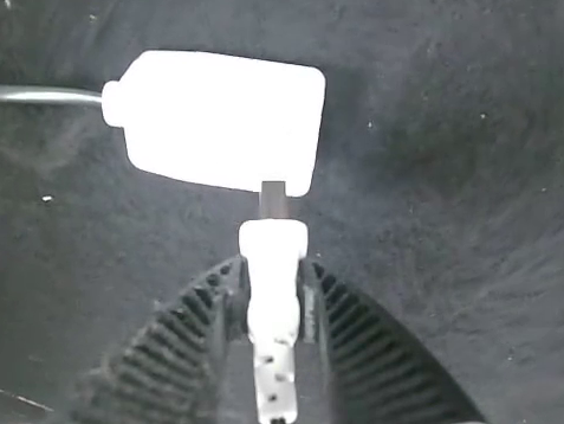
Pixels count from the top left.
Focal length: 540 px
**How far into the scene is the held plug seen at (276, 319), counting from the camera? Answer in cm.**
12.3 centimeters, roughly.

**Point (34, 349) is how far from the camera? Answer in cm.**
23.3 centimeters from the camera.

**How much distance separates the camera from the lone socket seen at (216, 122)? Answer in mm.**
The camera is 133 millimeters from the lone socket seen at (216, 122).

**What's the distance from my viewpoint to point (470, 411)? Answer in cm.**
The camera is 8.4 centimeters from point (470, 411).

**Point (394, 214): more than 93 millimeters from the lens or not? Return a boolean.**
true

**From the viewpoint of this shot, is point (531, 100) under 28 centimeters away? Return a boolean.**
true

